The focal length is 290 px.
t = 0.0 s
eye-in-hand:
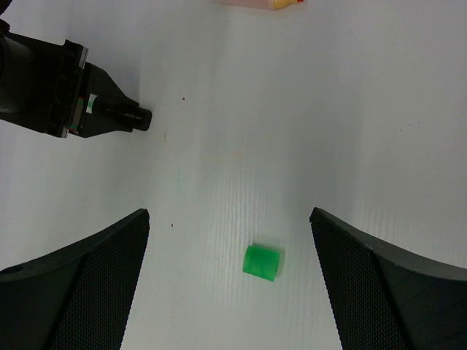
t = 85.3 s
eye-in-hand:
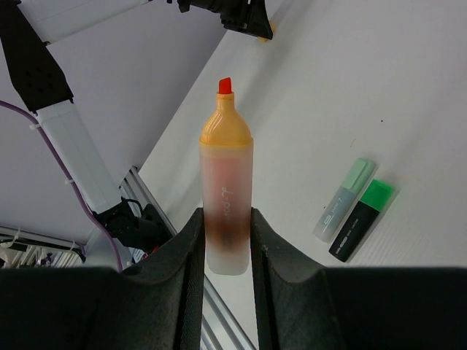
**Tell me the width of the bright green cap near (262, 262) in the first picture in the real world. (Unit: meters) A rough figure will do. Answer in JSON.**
{"answer_m": 0.04}

